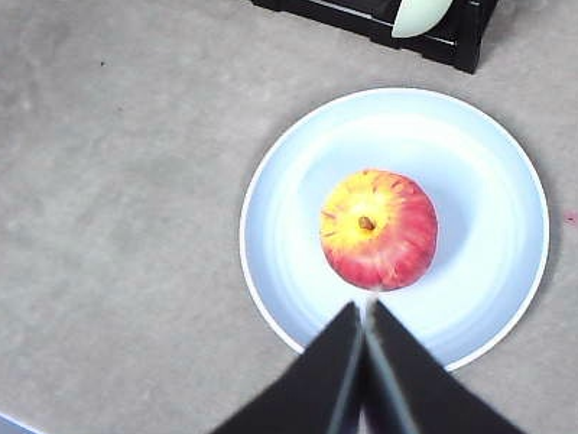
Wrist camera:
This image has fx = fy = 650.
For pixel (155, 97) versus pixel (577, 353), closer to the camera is pixel (577, 353).
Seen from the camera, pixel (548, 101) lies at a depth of 44.8 centimetres.
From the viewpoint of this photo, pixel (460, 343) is 40.4 centimetres away.
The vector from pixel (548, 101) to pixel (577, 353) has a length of 17.7 centimetres.
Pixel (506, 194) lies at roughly 43.0 centimetres from the camera.
